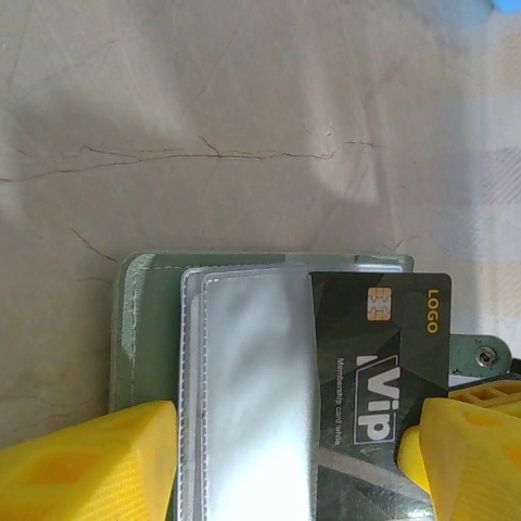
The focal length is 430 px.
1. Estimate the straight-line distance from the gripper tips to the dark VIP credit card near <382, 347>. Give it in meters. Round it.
0.06 meters
